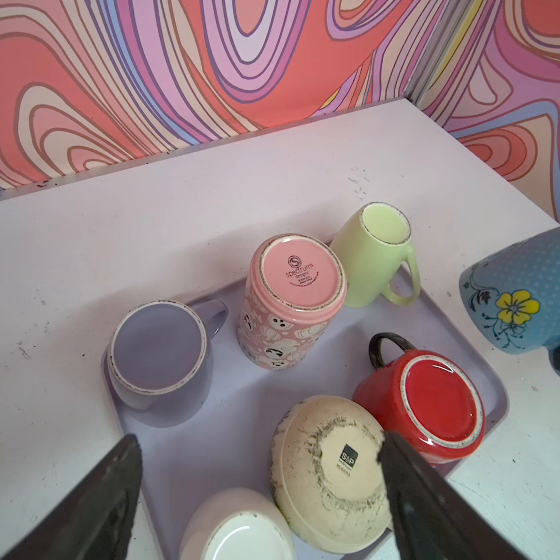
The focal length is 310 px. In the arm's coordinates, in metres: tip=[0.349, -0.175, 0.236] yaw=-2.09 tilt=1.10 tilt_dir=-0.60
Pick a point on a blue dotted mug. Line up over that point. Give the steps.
Blue dotted mug: at (557, 286)
Going straight down, the gripper lands at: (225, 492)
Offset right in the picture ≈ 0.221 m
Offset up in the picture ≈ 0.108 m
Picture right, in the arm's axes = (cos(yaw), sin(yaw)) = (cos(-2.09), sin(-2.09)) = (-0.496, -0.868)
Picture up, in the arm's axes = (-sin(yaw), cos(yaw)) = (0.868, -0.496)
Move = offset right * picture right + offset up * picture up = 0.221 * (-0.496, -0.868) + 0.108 * (0.868, -0.496) = (-0.016, -0.245) m
Goal = tip + move = (0.349, -0.175) + (-0.016, -0.245) = (0.333, -0.420) m
Distance to move = sqrt((-0.016)^2 + (-0.245)^2) = 0.246 m
Already lined up (within 0.02 m)? 0.246 >= 0.02, so no
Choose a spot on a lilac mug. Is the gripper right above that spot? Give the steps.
Lilac mug: at (157, 353)
Going straight down, the gripper lands at: (225, 492)
Offset right in the picture ≈ -0.058 m
Offset up in the picture ≈ 0.083 m
Picture right, in the arm's axes = (cos(yaw), sin(yaw)) = (cos(-2.09), sin(-2.09)) = (-0.496, -0.868)
Picture up, in the arm's axes = (-sin(yaw), cos(yaw)) = (0.868, -0.496)
Move = offset right * picture right + offset up * picture up = -0.058 * (-0.496, -0.868) + 0.083 * (0.868, -0.496) = (0.101, 0.009) m
Goal = tip + move = (0.349, -0.175) + (0.101, 0.009) = (0.450, -0.166) m
Distance to move = sqrt(0.101^2 + 0.009^2) = 0.101 m
Lined up (within 0.02 m)? 0.101 >= 0.02, so no
